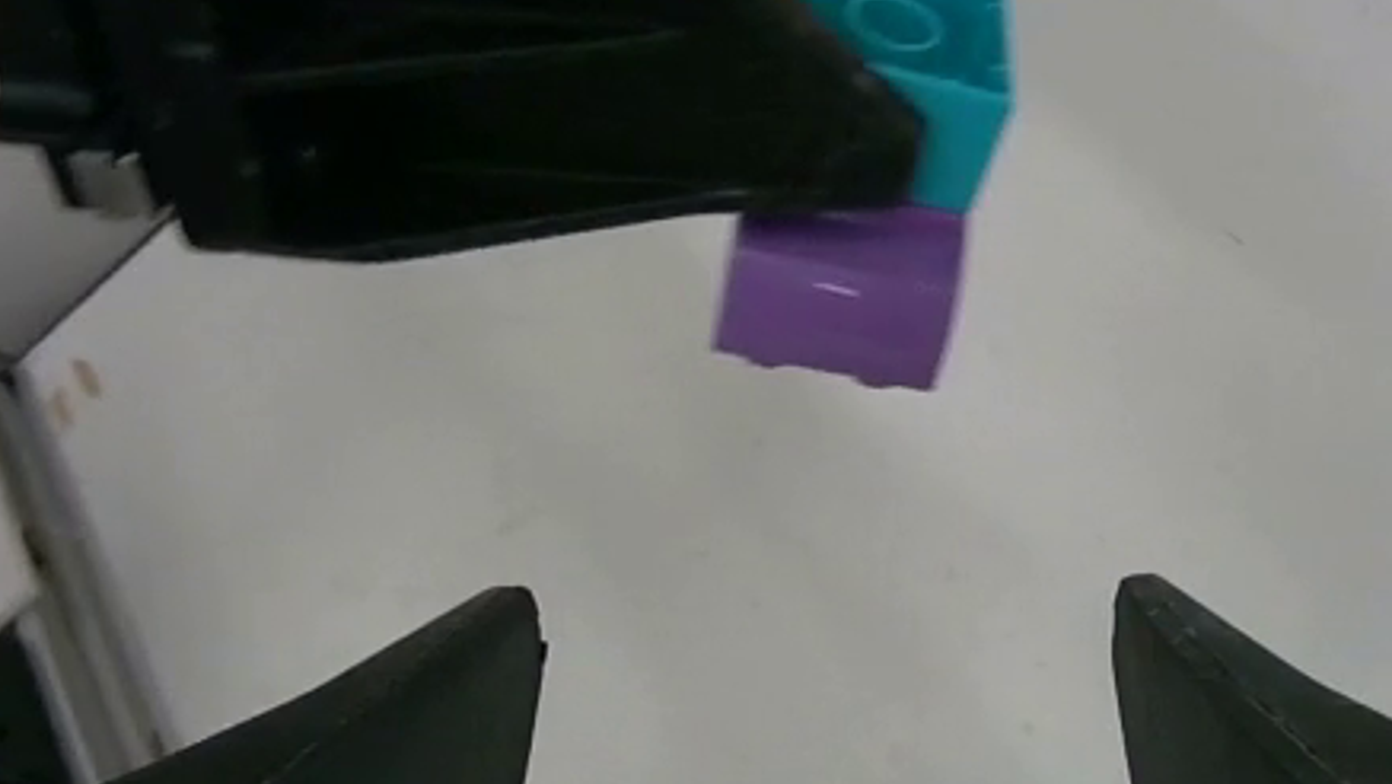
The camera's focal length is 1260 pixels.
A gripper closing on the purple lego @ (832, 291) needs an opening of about 0.8 in.
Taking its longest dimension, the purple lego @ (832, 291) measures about 1.2 in.
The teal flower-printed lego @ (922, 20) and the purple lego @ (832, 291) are 1.6 in apart.
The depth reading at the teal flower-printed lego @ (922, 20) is 6.7 in.
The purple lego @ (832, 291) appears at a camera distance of 6.5 in.
